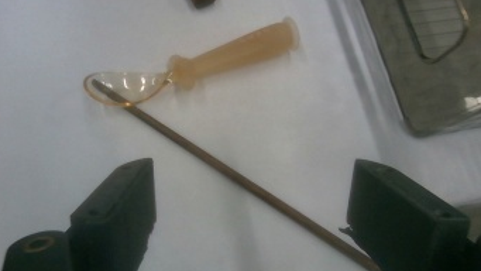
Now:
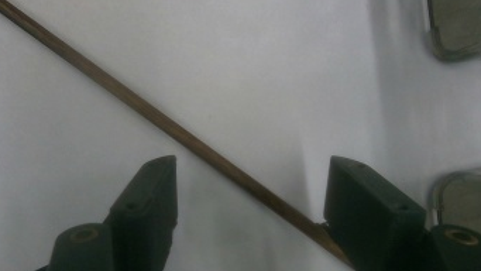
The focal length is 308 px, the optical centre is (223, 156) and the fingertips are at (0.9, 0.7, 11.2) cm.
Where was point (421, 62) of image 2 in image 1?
[402, 139]
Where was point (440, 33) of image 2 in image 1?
[410, 120]
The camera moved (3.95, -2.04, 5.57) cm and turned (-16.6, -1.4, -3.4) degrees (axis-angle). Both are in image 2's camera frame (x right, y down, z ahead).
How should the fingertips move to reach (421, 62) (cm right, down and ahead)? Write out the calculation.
In image 1: (402, 139)
Lens distortion: small
Without the rotation = (402, 139) rotated by (16.6, 1.4, 3.4) degrees = (426, 56)
Parallax in y = 56 - 62 = -6 px, too small to triangulate
Depth ≈ 12.5 cm
Right of the camera = (x - centre x) × depth / focal length = (421 - 223) × 12.5 / 308 = 8.0 cm
Down from the camera = (y - centre y) × depth / focal length = (62 - 156) × 12.5 / 308 = -3.8 cm
Offset = (right, down, depth) - fingertips = (8.0, -3.8, 12.5) - (0.9, 0.7, 11.2) = (7.1, -4.5, 1.3) cm
If I closed now, would that point be between the fingertips? no
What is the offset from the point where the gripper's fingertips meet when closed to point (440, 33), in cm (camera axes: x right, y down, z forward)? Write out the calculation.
In image 1: (410, 120)
Lens distortion: small
Without the rotation = (410, 120) rotated by (16.6, 1.4, 3.4) degrees = (440, 35)
Parallax in y = 35 - 33 = 2 px, too small to triangulate
Depth ≈ 11.8 cm
Right of the camera = (x - centre x) × depth / focal length = (440 - 223) × 11.8 / 308 = 8.3 cm
Down from the camera = (y - centre y) × depth / focal length = (33 - 156) × 11.8 / 308 = -4.7 cm
Offset = (right, down, depth) - fingertips = (8.3, -4.7, 11.8) - (0.9, 0.7, 11.2) = (7.4, -5.4, 0.6) cm
If I closed now, would that point be between the fingertips? no
